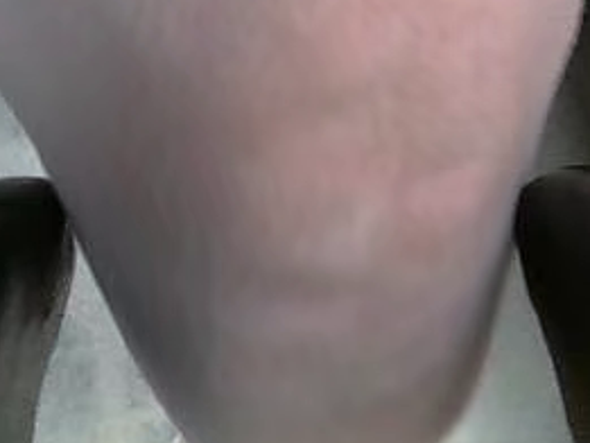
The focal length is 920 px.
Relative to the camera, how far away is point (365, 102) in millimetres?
69

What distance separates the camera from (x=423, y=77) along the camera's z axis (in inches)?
2.74

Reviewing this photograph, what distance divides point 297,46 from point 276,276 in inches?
0.77

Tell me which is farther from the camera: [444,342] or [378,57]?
[444,342]

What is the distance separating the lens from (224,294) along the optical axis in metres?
0.077

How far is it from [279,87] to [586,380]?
0.128 ft

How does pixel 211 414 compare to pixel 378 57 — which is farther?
pixel 211 414

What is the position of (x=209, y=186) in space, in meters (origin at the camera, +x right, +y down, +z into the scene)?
(-0.007, -0.003, 0.070)

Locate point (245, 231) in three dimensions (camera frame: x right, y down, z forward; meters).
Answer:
(-0.004, 0.001, 0.072)

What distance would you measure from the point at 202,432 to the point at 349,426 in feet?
0.048

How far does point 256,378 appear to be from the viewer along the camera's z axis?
83mm

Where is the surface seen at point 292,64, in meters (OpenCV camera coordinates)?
(0.000, -0.011, 0.065)

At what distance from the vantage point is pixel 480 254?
0.275 ft

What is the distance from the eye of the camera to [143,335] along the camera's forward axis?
86 millimetres

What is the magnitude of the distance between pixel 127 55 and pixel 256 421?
3.8cm

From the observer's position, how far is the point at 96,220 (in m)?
0.077

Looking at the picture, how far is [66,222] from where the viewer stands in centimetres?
7.9

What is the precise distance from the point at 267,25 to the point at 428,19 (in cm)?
1.2

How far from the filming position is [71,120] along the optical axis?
73 mm

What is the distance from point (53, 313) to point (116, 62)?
0.091 feet
